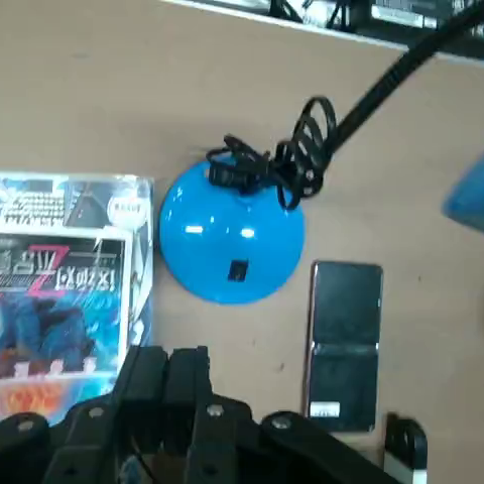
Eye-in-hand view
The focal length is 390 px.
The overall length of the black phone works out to 0.167 m.
